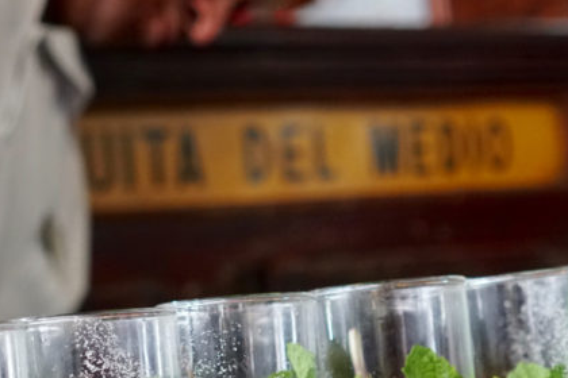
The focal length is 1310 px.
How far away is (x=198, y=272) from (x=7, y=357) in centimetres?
132

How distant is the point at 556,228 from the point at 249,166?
0.59m

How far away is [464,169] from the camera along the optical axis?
2.17 meters

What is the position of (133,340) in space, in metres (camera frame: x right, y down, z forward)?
(-0.07, 0.07, 0.58)

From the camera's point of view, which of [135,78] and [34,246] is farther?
[135,78]

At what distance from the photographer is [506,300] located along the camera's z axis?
0.72m

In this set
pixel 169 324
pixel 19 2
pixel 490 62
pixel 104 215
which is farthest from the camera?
pixel 490 62

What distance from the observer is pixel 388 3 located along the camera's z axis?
2686 mm

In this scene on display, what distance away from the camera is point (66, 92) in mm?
1696

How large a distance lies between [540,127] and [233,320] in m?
1.70

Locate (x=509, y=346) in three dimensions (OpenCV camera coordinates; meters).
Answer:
(0.12, 0.09, 0.72)

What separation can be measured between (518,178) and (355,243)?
35 cm

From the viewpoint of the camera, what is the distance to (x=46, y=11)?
1790mm

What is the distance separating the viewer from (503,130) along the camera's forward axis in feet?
7.30

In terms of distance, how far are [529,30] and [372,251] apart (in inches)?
19.1

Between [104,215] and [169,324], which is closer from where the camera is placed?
[169,324]

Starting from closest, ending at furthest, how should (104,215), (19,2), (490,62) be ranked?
(19,2) → (104,215) → (490,62)

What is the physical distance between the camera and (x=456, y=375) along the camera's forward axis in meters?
0.67

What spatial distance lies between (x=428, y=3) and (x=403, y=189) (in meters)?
0.62

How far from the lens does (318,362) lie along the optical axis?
0.66 meters

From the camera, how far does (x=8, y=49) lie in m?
1.35

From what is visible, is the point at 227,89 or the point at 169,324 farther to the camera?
the point at 227,89

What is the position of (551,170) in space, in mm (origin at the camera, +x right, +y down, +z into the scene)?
(440, -28, 2258)
